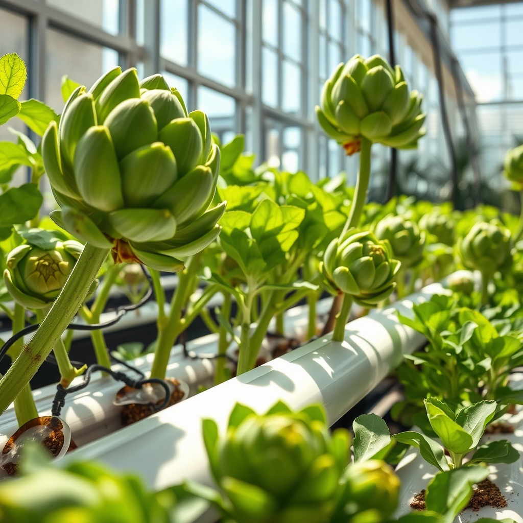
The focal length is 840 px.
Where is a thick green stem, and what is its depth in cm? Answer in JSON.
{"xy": [26, 393], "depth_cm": 65.8}
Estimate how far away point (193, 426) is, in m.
0.503
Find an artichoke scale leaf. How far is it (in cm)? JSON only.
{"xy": [98, 170], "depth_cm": 46.9}
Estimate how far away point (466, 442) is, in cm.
60.0
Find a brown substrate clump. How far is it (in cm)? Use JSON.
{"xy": [475, 502], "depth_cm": 65.7}
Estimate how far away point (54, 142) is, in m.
0.495
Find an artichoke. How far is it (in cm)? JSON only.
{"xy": [134, 171], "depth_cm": 47.2}
